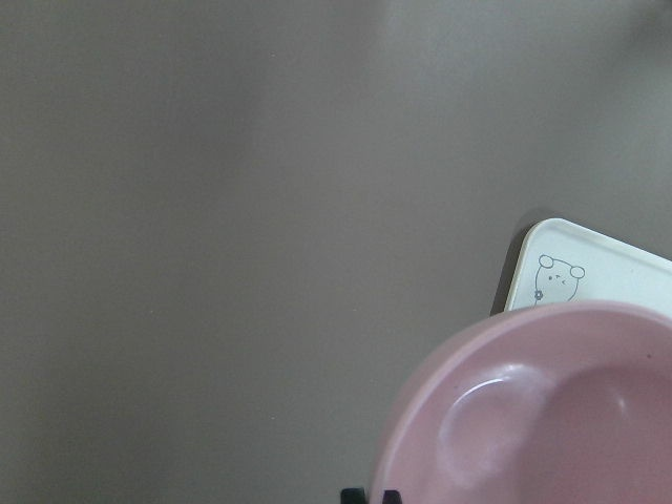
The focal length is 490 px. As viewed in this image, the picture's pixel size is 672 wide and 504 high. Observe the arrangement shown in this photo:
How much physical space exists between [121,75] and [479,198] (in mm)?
310

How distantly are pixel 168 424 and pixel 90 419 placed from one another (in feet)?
0.177

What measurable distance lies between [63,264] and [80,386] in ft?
0.290

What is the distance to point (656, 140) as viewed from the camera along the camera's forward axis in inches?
20.25

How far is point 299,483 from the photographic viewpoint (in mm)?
408

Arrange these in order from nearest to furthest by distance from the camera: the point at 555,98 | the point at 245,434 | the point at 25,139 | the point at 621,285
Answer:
1. the point at 25,139
2. the point at 245,434
3. the point at 555,98
4. the point at 621,285

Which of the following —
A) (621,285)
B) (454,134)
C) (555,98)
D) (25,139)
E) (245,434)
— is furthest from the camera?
(621,285)

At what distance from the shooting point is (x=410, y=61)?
415 mm

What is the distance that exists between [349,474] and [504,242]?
25.2 cm

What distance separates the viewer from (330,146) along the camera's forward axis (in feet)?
1.302

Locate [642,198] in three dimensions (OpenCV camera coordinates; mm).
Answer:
(322, -59, 513)

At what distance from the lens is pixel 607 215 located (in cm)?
49.9

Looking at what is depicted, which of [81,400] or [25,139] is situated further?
[81,400]

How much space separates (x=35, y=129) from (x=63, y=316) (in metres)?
0.129

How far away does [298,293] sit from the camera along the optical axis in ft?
1.301

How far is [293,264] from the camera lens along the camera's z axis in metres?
0.394

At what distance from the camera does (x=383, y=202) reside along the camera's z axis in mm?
416

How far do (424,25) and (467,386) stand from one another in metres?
0.326

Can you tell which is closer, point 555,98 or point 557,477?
point 557,477

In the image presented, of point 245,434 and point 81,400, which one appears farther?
point 245,434

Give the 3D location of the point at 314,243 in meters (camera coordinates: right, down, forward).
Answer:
(-0.018, -0.010, 0.398)

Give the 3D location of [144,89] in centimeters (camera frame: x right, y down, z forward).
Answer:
(-13.7, -11.8, 34.8)

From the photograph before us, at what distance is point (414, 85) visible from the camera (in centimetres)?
41.8
